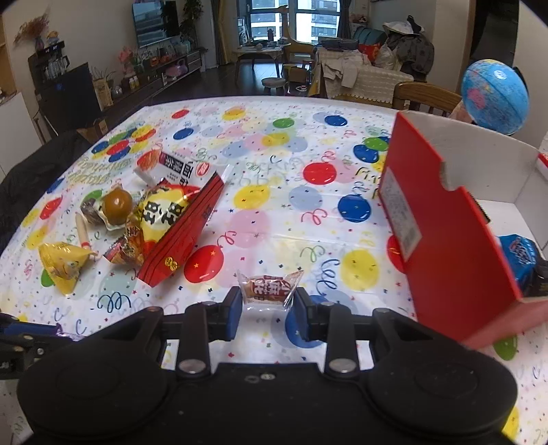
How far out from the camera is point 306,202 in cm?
27.8

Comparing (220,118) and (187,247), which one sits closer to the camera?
(187,247)

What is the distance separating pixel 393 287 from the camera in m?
0.20

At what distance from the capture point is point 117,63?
2.08m

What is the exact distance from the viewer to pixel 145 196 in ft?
0.67

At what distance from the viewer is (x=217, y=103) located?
0.51m

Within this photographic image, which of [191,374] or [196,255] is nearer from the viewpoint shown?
[191,374]

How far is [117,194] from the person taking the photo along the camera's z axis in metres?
0.25

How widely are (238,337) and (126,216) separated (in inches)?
7.31

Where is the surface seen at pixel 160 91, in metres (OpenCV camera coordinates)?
(-1.376, -1.809, 2.679)

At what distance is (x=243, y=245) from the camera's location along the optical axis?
24.1 centimetres

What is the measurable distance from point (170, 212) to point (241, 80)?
351.5 centimetres

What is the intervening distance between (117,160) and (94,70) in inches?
104.89

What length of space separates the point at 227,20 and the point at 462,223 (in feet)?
16.32

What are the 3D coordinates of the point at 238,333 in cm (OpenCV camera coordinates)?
(-2.3, 7.6, 18.4)

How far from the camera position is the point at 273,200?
0.28 meters

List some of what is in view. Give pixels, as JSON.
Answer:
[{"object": "blue packet", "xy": [520, 259]}]

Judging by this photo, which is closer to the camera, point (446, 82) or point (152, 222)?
point (152, 222)
